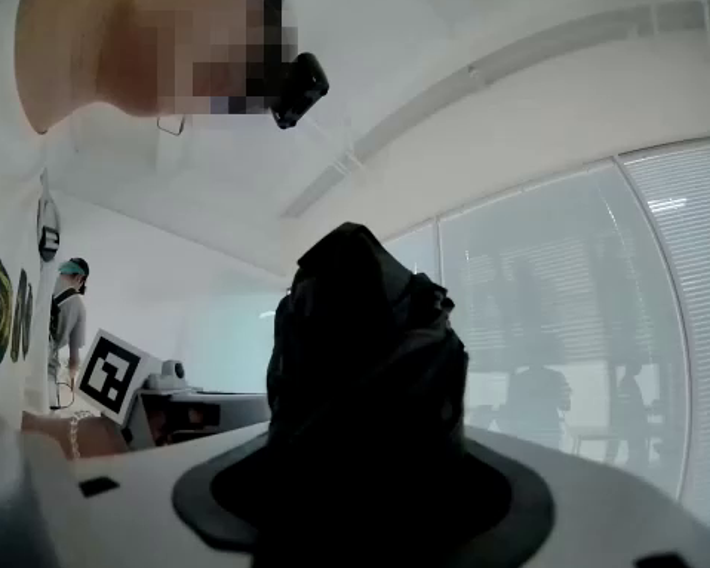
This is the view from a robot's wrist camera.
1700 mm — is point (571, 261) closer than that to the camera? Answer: yes
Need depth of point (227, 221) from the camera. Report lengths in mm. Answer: The depth is 2634 mm.
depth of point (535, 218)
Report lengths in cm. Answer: About 94.3 cm from the camera.
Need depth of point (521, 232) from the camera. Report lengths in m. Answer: That's 0.985 m.
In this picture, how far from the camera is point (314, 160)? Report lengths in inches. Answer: Its depth is about 90.6 in.
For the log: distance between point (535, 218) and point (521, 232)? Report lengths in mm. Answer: That's roughly 109 mm.
